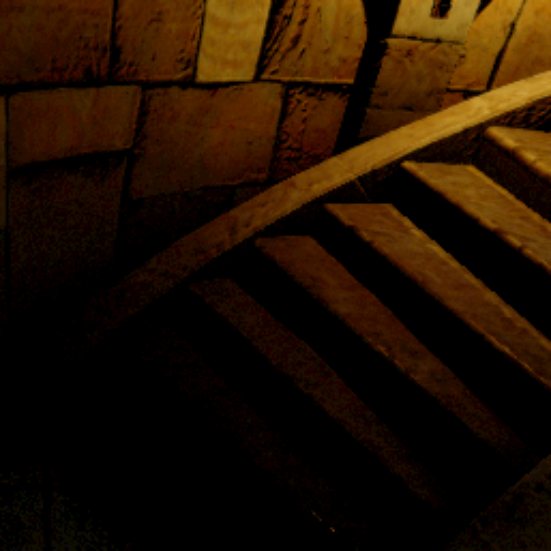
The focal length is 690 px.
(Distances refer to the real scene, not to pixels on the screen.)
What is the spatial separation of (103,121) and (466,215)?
1.88m

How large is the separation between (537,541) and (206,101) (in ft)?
8.79

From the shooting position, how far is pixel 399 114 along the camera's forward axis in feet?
14.7

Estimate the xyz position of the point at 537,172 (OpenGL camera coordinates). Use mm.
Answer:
(1253, 469, -3973)

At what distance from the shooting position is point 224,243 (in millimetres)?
4027

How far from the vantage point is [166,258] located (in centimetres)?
402

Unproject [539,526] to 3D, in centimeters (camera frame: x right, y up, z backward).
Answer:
(92, -92, -261)

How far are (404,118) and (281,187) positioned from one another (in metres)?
0.82

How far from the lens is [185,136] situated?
396 cm

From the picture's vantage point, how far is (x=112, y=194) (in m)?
3.78

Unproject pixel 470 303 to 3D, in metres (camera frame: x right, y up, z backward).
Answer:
(0.86, -0.16, -3.46)

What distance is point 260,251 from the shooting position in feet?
13.2

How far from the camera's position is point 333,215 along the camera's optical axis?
4154 millimetres

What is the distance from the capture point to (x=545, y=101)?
4436mm

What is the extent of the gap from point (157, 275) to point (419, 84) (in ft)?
6.07

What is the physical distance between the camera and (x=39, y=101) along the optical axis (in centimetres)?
320
